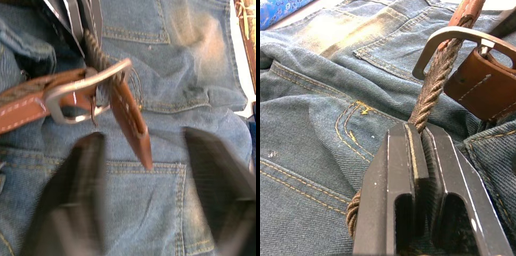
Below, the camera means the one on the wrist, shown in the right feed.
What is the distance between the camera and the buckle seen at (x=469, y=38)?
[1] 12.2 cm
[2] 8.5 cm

2

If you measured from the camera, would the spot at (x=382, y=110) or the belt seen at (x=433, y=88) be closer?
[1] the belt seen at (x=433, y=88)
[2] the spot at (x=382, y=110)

1

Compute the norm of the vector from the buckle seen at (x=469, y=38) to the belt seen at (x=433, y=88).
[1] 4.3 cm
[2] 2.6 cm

2

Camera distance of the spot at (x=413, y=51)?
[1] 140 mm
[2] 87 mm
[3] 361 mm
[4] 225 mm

4

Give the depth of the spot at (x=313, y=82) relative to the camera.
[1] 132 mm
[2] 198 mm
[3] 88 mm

2

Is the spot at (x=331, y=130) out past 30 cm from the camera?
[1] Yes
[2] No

2

